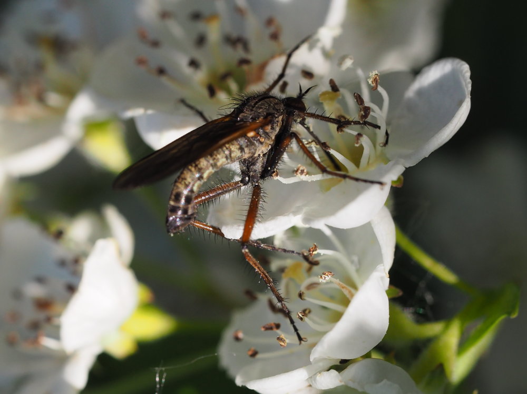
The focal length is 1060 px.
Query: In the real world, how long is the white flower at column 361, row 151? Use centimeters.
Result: 1.4
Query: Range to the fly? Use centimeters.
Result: 5.6
